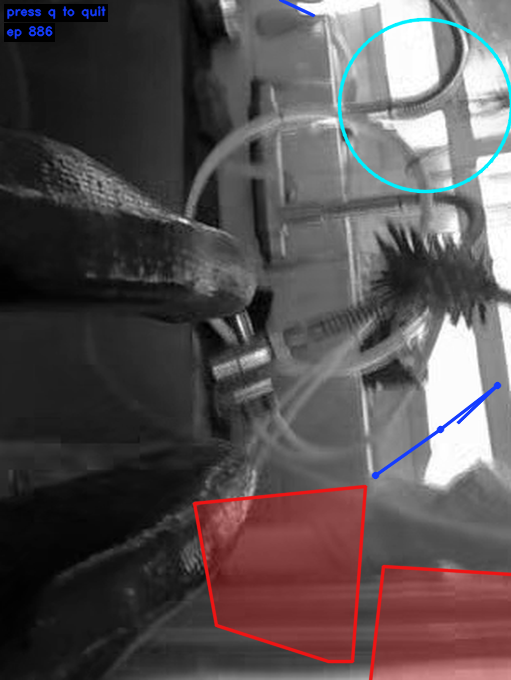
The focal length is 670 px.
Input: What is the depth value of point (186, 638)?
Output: It's about 11.6 inches away.
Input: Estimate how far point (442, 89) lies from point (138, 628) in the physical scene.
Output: About 23.8 inches apart.
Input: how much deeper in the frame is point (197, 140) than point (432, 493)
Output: Approximately 4.0 inches.
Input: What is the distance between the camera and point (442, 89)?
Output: 22.9 inches.
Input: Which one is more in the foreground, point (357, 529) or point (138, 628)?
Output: Point (138, 628), it seems.
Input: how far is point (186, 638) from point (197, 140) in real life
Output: Roughly 18.6 inches in a straight line.
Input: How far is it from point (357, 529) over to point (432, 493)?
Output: Just about 4.8 inches.
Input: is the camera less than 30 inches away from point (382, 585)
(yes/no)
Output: yes
